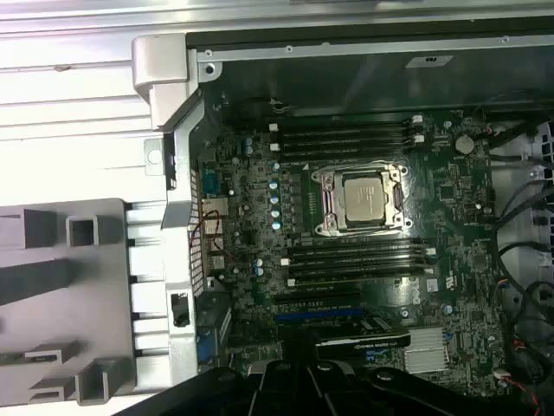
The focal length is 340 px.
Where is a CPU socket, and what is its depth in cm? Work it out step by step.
Position in the image: (362, 200)
Edge pixels: (323, 201), (402, 196)
Size in the image = √((402 - 323)² + (201 - 196)²) = 79 px
True size ≈ 8.3 cm
Depth = focal length · true size / size in the image = 340 · 8.3 / 79 = 35.7 cm
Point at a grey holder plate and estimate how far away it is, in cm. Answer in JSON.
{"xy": [52, 286], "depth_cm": 33.7}
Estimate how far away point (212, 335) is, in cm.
24.3
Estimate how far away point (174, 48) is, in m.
0.208
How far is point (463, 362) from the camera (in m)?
0.357
